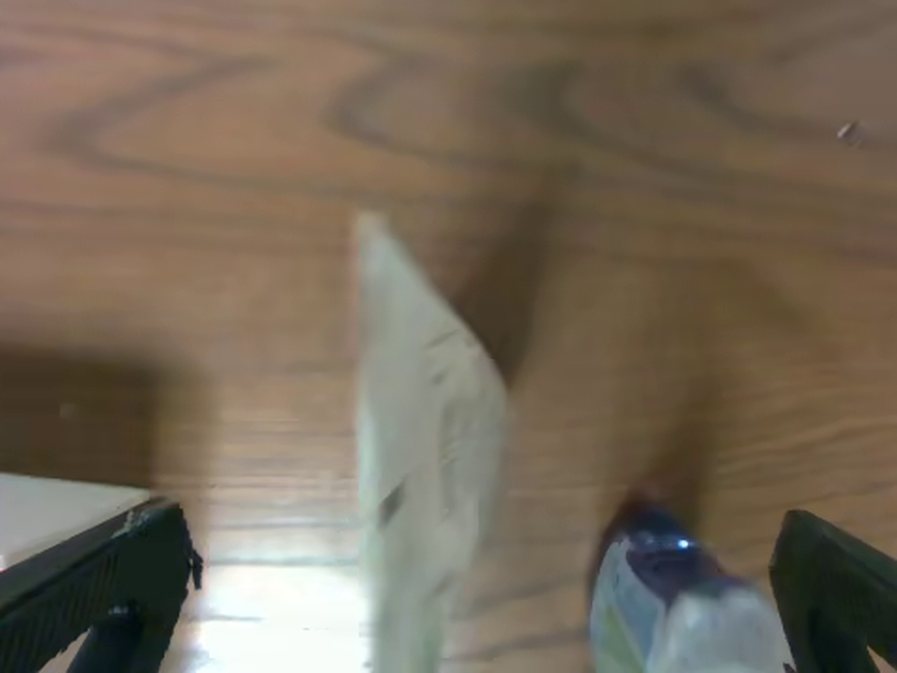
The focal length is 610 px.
> Going 20 cm along the direction the fingers point: short of the blue bottle seen at (x=666, y=589) still?
No.
> Say whether the arm needs to shift left or right to align with the blue bottle seen at (x=666, y=589).
Right.
> In the wrist camera's image, what's the vertical gap between the blue bottle seen at (x=666, y=589) and the gripper's pointing direction? No need to be exact.
9 cm down.
